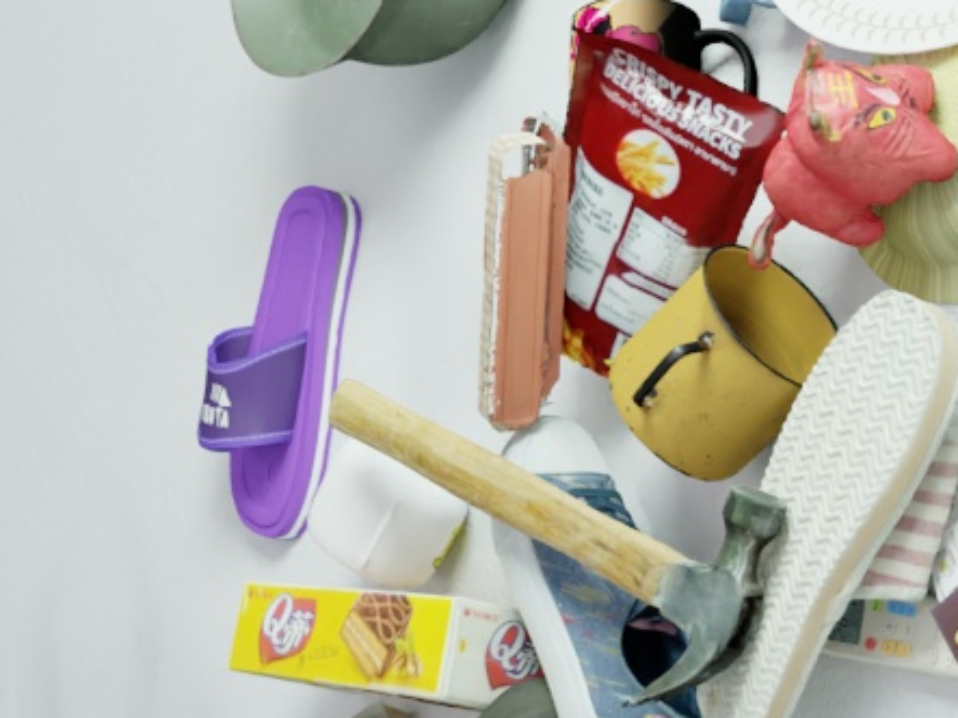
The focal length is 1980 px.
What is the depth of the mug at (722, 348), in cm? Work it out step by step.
Edge pixels: (806, 285), (646, 448)
Real size ≈ 12.5 cm
Size in the image = √((806 − 646)² + (448 − 285)²) = 228 px
Depth = focal length × real size / size in the image = 1980 × 12.5 / 228 = 108.6 cm
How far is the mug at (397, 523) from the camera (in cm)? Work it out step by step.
Edge pixels: (318, 489), (444, 559)
Real size ≈ 9.4 cm
Size in the image = √((444 − 318)² + (559 − 489)²) = 144 px
Depth = focal length × real size / size in the image = 1980 × 9.4 / 144 = 129.2 cm
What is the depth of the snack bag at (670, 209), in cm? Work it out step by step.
Edge pixels: (604, 0), (604, 373)
Real size ≈ 21.6 cm
Size in the image = 373 − 0 = 373 px
Depth = focal length × real size / size in the image = 1980 × 21.6 / 373 = 114.7 cm
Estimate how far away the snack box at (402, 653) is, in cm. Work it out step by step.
Edge pixels: (236, 617), (538, 665)
Real size ≈ 19.3 cm
Size in the image = √((538 − 236)² + (665 − 617)²) = 306 px
Depth = focal length × real size / size in the image = 1980 × 19.3 / 306 = 124.9 cm
